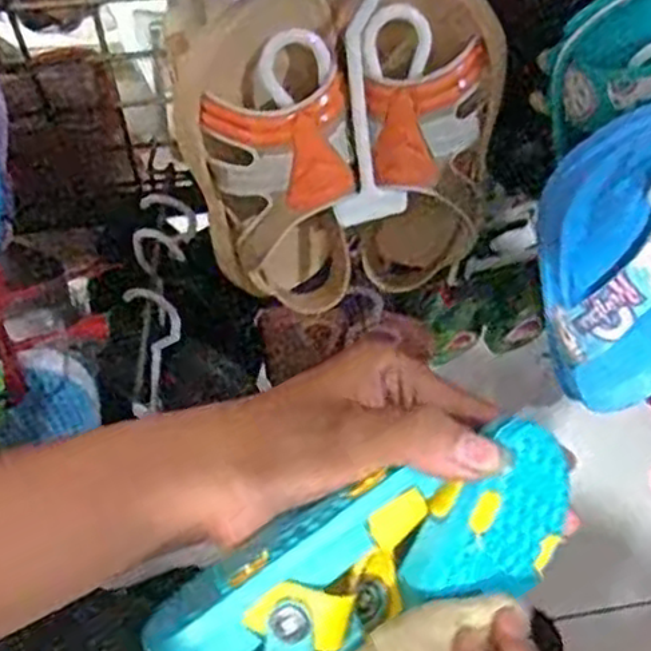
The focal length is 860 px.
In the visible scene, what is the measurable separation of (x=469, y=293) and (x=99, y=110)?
341 millimetres

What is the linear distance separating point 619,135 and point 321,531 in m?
0.226

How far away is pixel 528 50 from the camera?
47.5 centimetres

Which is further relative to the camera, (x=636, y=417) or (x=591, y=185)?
(x=636, y=417)

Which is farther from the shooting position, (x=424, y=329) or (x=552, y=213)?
(x=424, y=329)

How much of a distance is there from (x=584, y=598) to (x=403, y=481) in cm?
68.0

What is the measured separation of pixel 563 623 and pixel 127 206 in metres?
0.603

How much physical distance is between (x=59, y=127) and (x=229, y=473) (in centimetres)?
38.7

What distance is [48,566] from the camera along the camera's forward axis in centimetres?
34.0

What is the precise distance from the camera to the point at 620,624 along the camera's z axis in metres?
0.896

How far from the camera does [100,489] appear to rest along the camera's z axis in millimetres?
346

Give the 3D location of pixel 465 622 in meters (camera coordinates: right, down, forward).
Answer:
(0.049, 0.103, 0.300)

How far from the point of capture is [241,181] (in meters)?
0.439

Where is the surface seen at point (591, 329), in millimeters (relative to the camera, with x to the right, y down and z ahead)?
(138, 2, 449)

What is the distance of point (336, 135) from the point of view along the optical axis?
16.97 inches

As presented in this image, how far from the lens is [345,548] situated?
313 mm

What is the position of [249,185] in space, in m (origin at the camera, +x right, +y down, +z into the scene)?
(-0.039, -0.072, 0.440)

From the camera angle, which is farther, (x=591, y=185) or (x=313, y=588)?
(x=591, y=185)

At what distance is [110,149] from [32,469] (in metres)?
0.371

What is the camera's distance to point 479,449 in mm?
308

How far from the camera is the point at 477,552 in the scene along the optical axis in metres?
0.314

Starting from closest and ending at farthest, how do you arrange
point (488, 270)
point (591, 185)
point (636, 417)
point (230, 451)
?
point (230, 451) < point (591, 185) < point (488, 270) < point (636, 417)

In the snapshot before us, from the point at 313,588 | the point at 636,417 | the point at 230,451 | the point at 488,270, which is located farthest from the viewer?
the point at 636,417
